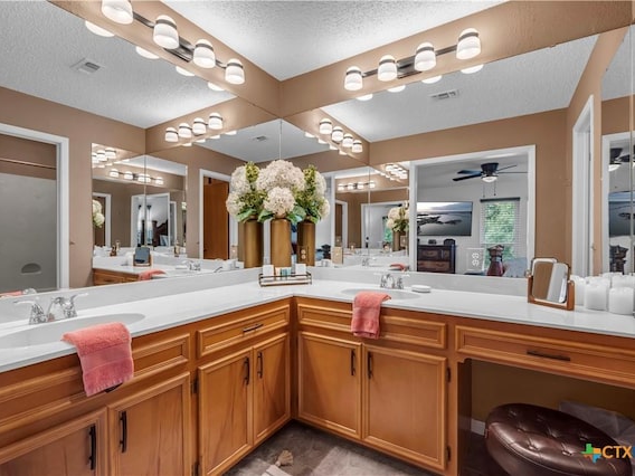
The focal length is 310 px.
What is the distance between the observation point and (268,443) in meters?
1.92

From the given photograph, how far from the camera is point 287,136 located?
2668 millimetres

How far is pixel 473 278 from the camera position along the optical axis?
2.02 metres

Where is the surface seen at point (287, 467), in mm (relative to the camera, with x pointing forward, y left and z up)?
(1709, 164, -1276)

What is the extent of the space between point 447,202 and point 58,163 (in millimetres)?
2264

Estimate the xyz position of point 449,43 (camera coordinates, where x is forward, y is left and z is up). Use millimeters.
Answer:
(1996, -863, 1269)

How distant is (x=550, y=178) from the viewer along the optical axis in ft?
6.11

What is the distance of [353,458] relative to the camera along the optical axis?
1791mm

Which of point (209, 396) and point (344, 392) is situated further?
point (344, 392)

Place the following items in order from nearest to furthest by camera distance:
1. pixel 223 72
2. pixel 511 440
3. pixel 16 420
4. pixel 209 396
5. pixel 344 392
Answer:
pixel 16 420 < pixel 511 440 < pixel 209 396 < pixel 344 392 < pixel 223 72

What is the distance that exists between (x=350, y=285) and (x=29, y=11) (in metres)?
2.30

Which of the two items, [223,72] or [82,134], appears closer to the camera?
[82,134]

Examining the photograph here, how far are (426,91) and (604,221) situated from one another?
1306 mm

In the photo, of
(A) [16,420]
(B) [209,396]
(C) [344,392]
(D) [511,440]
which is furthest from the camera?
(C) [344,392]

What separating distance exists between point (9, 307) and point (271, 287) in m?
1.36

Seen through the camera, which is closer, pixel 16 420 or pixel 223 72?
pixel 16 420

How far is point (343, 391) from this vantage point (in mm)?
1852

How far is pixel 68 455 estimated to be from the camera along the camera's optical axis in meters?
1.04

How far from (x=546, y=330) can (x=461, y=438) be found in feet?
2.43

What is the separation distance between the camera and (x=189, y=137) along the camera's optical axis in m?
2.17

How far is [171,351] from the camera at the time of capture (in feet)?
4.38

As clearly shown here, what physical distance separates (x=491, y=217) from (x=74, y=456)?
92.7 inches

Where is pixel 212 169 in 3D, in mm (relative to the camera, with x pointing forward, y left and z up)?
(2391, 809, 532)
